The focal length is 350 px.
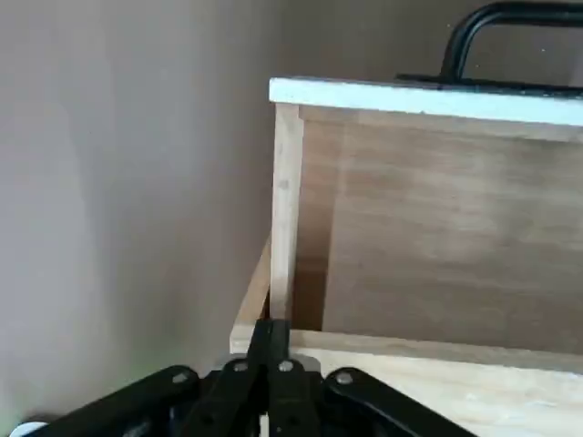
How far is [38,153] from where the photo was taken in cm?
35.7

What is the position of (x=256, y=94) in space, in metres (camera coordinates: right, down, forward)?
(-0.033, -0.116, 0.315)

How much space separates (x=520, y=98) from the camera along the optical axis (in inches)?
4.61

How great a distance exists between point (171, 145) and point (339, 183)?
214 mm

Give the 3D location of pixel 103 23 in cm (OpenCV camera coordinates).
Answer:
(-16.5, -17.4, 30.4)

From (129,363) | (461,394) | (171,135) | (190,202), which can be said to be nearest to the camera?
(461,394)

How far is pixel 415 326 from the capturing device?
0.695 ft

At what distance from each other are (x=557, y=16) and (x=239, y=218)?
28.9 centimetres

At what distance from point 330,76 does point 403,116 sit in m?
0.177

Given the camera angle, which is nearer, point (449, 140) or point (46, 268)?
point (449, 140)

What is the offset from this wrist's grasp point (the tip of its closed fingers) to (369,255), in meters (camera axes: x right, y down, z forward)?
(0.052, -0.033, 0.045)

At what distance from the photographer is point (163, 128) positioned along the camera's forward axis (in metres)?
0.335

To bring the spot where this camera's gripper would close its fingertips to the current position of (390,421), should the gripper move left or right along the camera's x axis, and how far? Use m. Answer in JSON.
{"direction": "right", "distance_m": 0.032}

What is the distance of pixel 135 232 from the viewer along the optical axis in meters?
0.382

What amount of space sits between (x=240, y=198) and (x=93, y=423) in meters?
0.281

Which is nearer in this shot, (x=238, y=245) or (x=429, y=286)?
(x=429, y=286)

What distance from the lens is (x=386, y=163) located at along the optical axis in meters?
0.184

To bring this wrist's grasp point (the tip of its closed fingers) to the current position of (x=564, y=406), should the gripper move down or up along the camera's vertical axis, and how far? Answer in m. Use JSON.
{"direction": "down", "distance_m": 0.034}

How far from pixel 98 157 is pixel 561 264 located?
0.389 meters

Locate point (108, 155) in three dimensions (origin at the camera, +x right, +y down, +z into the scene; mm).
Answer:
(-184, -68, 350)

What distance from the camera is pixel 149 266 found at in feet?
1.303

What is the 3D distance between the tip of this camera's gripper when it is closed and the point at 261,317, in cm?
1.8

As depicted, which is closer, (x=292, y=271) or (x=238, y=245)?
(x=292, y=271)

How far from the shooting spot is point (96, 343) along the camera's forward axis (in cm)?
45.2

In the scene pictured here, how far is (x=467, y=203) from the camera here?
187mm

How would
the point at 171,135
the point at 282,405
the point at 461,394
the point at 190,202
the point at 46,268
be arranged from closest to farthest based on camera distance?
the point at 282,405 < the point at 461,394 < the point at 171,135 < the point at 190,202 < the point at 46,268

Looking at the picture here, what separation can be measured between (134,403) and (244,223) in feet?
0.913
